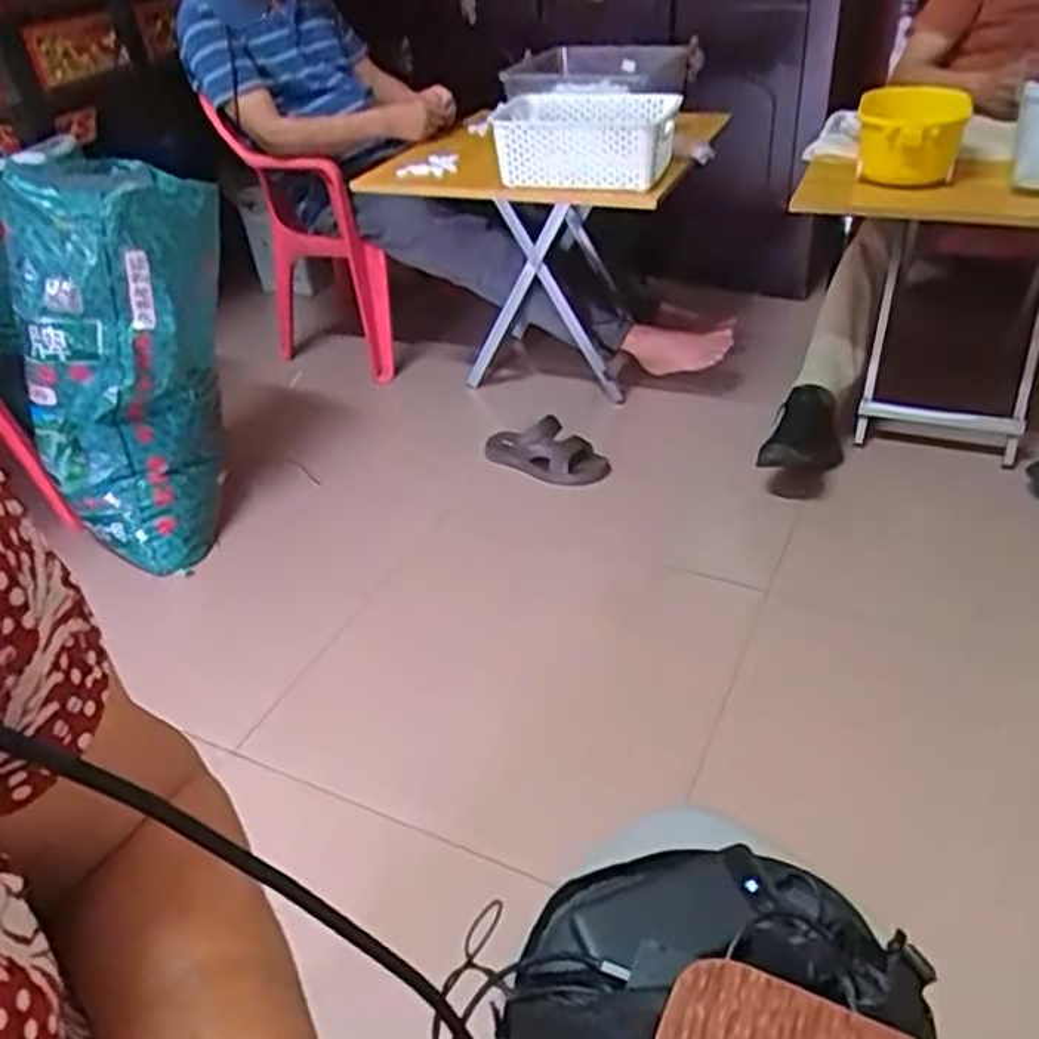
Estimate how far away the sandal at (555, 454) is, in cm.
173.3
